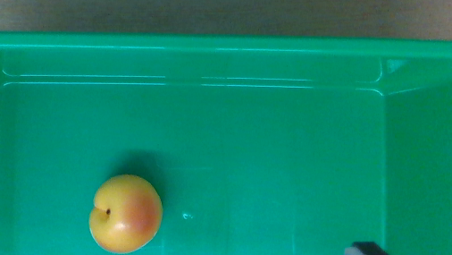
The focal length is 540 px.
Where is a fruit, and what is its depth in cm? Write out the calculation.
Pixel: (125, 218)
Edge pixels: (94, 207), (160, 222)
Size in pixels = √((160 − 94)² + (222 − 207)²) = 68 px
Real size ≈ 5.5 cm
Distance = focal length × real size ÷ size in pixels = 540 × 5.5 ÷ 68 = 43.7 cm
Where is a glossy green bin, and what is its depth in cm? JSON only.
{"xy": [286, 151], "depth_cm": 48.8}
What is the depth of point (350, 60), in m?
0.384
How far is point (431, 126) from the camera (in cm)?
42.1
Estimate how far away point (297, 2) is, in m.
0.498
